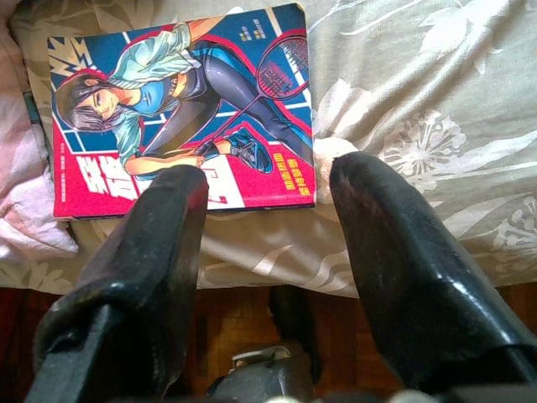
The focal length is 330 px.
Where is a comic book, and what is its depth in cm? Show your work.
Position in the image: (207, 94)
Opposite edges: (53, 118), (310, 104)
Apparent size = sqrt((310 - 53)^2 + (118 - 104)^2) = 257 px
Real size: about 22.2 cm
Distance = focal length * real size / apparent size = 330 * 22.2 / 257 = 28.5 cm
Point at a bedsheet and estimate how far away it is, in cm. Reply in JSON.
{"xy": [425, 83], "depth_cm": 25.5}
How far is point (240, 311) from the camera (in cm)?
72.9
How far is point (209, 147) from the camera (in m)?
0.266
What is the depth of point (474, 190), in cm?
25.7
